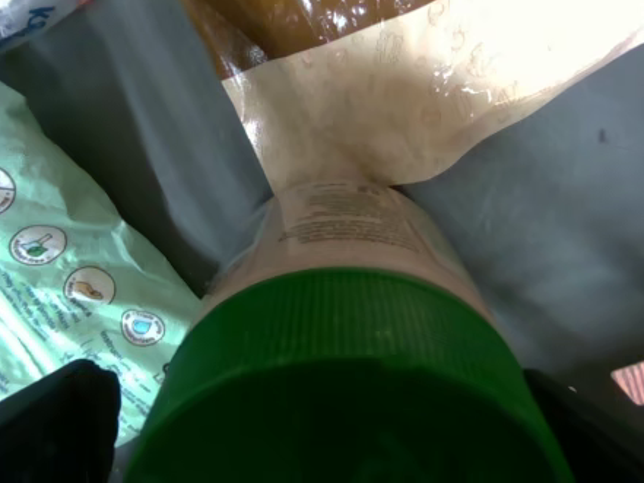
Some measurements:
Q1. What's the camera depth reading for the mint-green printed packet near (6,280)?
A. 123 mm
B. 59 mm
C. 257 mm
D. 28 mm
A1. A.

Q2. How far across, left or right, is the mint-green printed packet near (6,280) from the jaws?
A. right 79 mm
B. left 79 mm
A2. B.

